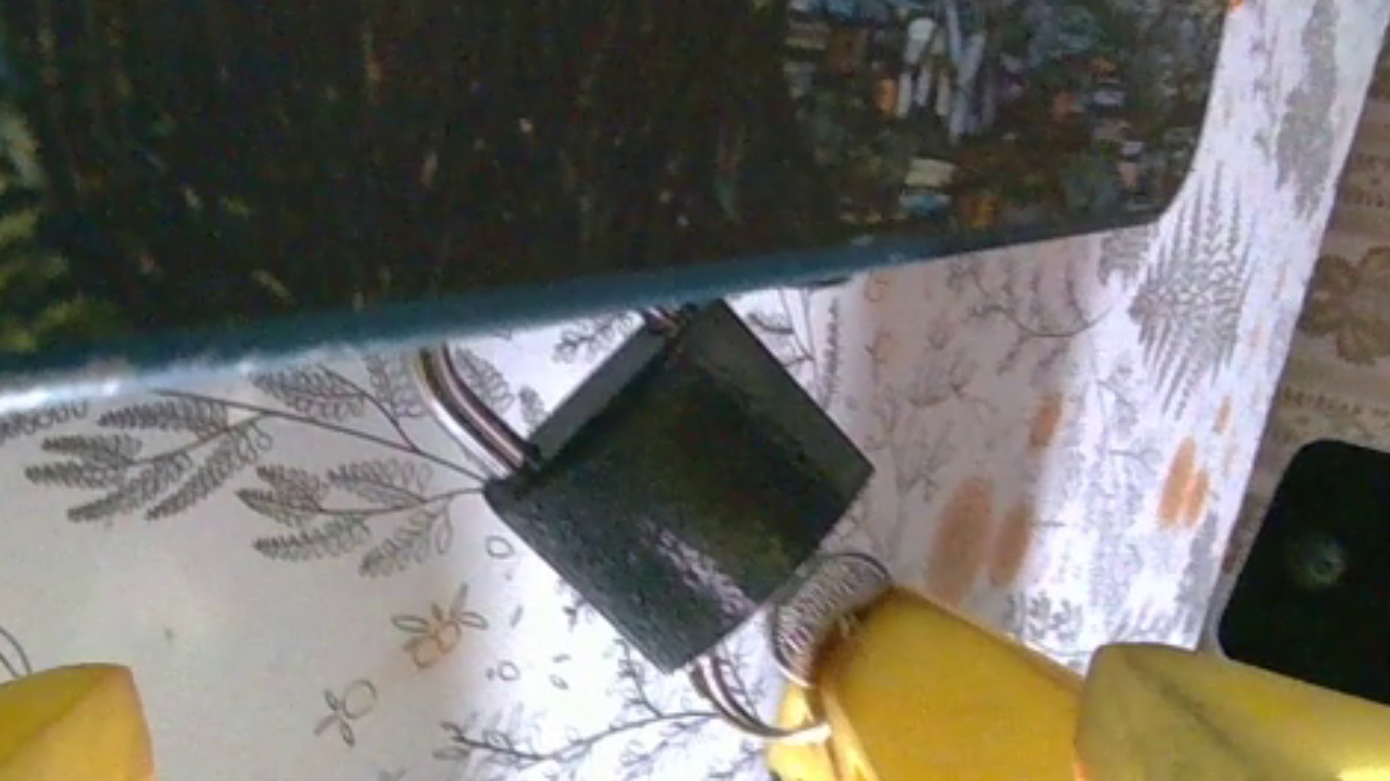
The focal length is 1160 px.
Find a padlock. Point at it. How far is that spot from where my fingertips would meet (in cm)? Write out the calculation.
Where the fingertips would meet: at (612, 713), depth ≈ 9.4 cm
Padlock: at (684, 483), depth ≈ 10.7 cm
Ahead = object depth - fingertip depth = 10.7 - 9.4 = 1.3 cm
Right of the fingertips ≈ 0.7 cm
Down from the fingertips ≈ -1.6 cm
Distance = sqrt(ahead^2 + right^2 + down^2) = sqrt(1.3^2 + 0.7^2 + (-1.6)^2) = 2.2 cm
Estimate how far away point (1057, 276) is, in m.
0.330
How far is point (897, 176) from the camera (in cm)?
9.0
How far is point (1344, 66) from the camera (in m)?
0.547
